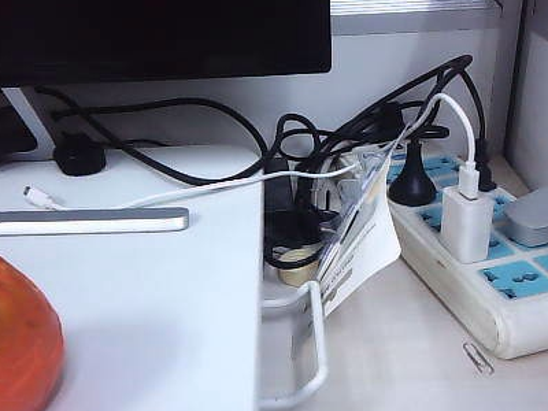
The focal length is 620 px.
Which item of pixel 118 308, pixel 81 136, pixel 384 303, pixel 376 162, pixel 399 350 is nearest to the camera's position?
pixel 118 308

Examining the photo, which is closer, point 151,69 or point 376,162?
point 151,69

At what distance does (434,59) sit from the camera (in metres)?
0.588

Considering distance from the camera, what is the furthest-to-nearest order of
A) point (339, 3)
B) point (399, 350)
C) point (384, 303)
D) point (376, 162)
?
point (339, 3)
point (376, 162)
point (384, 303)
point (399, 350)

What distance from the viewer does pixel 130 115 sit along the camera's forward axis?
59.1 cm

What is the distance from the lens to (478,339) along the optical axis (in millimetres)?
375

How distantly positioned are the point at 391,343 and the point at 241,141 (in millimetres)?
283

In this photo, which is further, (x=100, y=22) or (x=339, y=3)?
(x=339, y=3)

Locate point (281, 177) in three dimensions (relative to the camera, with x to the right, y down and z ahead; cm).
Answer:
(0.6, -2.3, 50.0)

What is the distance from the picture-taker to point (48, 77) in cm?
42.5

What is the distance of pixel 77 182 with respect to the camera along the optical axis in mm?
483

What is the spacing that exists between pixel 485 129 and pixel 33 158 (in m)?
0.422

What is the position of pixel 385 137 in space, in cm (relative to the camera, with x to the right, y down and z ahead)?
(10.5, -6.4, 58.6)

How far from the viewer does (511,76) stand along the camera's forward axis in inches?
23.41

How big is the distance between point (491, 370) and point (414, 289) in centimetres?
8.8

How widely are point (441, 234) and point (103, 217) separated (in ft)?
0.739

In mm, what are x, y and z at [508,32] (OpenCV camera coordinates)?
(215, -159, 575)

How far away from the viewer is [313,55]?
1.360 feet

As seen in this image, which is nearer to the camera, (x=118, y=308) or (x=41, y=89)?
(x=118, y=308)

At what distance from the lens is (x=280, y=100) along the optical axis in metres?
0.602

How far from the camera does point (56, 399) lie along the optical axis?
27.1 cm

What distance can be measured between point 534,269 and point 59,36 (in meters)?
0.337

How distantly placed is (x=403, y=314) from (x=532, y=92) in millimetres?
272
